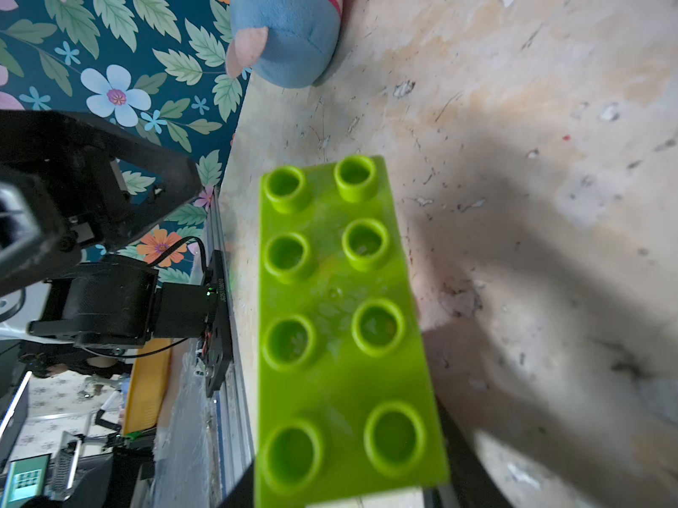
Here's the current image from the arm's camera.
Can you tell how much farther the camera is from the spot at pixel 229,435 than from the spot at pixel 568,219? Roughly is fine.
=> 0.19 m
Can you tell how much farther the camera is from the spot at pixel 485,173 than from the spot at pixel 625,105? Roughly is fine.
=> 0.03 m
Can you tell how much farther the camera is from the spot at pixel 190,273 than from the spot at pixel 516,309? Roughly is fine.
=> 0.62 m
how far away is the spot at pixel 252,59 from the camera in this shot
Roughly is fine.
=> 0.18 m
